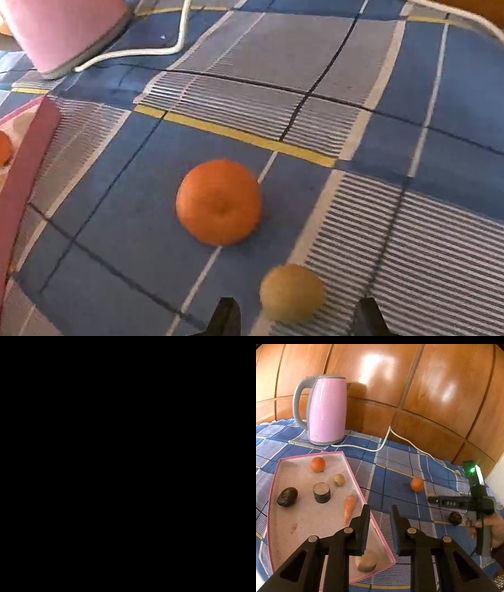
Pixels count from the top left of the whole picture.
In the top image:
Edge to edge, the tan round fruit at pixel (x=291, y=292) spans 0.03 meters.
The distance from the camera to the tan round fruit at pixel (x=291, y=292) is 0.14 meters.
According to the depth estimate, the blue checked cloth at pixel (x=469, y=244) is 0.15 meters from the camera.
